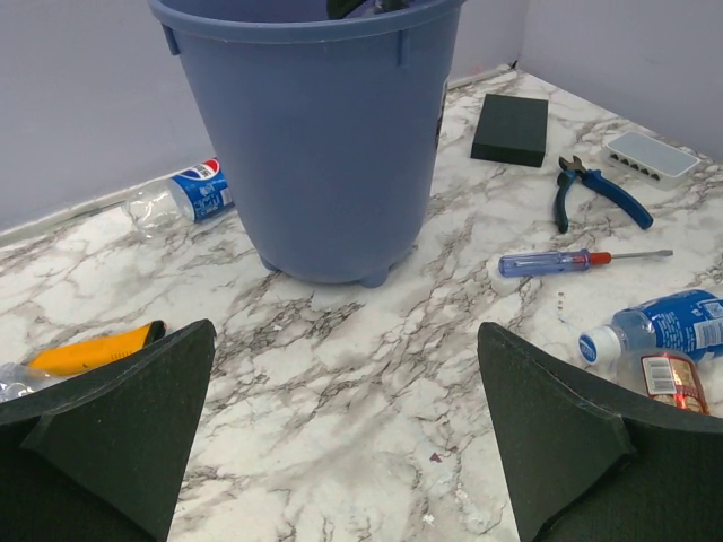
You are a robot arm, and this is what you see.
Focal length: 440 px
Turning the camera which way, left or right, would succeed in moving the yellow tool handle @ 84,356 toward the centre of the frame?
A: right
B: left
B: left
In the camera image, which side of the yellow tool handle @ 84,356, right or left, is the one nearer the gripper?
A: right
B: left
A: right
